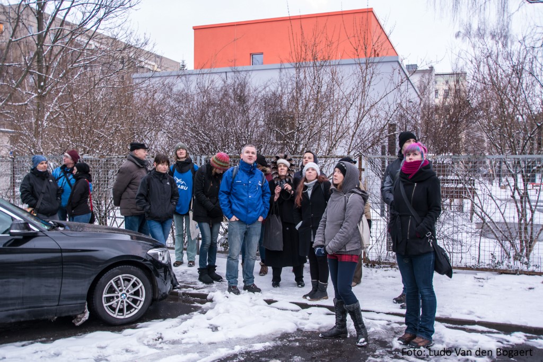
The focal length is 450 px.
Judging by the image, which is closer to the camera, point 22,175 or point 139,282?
point 139,282

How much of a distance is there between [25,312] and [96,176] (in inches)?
223

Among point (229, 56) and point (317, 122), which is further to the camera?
point (229, 56)

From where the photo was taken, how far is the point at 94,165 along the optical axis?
995 cm

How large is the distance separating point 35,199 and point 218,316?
4066mm

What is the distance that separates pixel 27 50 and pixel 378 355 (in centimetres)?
1847

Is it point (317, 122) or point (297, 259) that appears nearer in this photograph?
point (297, 259)

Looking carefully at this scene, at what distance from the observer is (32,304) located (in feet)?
15.4

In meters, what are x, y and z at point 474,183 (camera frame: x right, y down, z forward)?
(3.33, 0.04, 7.36)

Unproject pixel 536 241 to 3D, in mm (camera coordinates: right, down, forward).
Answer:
(4245, 975, 7188)

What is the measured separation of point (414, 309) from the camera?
461cm

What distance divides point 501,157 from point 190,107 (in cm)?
710

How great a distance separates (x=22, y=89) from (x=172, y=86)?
19.7 feet

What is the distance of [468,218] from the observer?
7379mm

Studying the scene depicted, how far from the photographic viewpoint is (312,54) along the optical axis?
1017 cm

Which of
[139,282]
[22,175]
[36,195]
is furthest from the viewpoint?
[22,175]

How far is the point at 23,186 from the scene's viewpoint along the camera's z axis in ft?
24.1

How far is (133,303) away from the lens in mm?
5254

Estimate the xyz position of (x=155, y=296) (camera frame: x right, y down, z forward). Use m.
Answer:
(-1.40, 1.39, 5.42)

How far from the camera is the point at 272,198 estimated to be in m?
6.83

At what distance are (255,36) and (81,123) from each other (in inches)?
647

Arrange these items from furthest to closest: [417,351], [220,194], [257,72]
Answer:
[257,72], [220,194], [417,351]

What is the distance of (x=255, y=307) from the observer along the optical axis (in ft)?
18.6
